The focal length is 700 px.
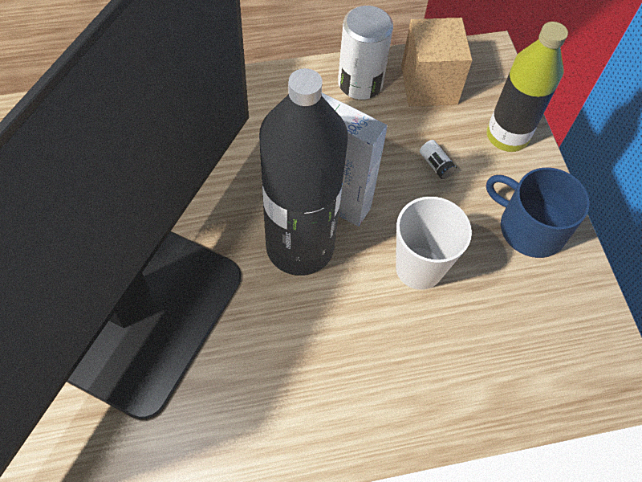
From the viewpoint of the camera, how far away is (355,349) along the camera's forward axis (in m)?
0.838

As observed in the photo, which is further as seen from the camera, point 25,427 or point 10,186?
point 25,427

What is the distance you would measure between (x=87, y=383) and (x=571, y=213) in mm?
628

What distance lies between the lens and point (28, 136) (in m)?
0.496

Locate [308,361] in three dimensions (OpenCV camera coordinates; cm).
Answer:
(-1.5, 14.1, 82.9)

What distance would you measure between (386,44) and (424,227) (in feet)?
0.835

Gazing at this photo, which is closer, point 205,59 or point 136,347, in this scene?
point 205,59

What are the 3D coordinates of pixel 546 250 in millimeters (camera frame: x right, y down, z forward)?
(285, 12, 888)

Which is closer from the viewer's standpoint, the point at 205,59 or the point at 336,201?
the point at 205,59

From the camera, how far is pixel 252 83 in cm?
102.3

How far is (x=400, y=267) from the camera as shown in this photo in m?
0.855

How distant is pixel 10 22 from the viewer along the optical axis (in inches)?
51.19

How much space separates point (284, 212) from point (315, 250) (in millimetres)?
93

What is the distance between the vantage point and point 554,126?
7.210 feet

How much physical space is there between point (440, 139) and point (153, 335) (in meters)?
0.473

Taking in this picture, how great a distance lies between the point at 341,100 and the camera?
3.331ft

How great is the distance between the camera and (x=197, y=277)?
863 mm

